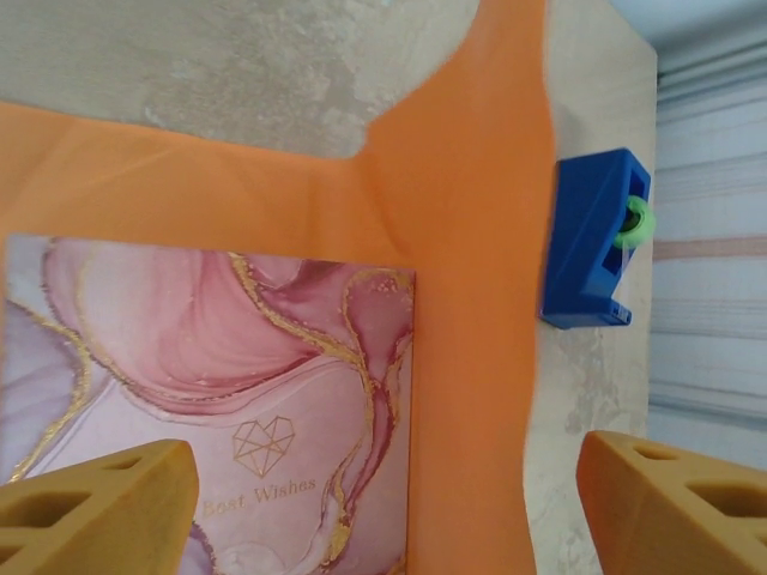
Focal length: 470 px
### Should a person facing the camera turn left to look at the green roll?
yes

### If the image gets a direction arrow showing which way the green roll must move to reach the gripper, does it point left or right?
left

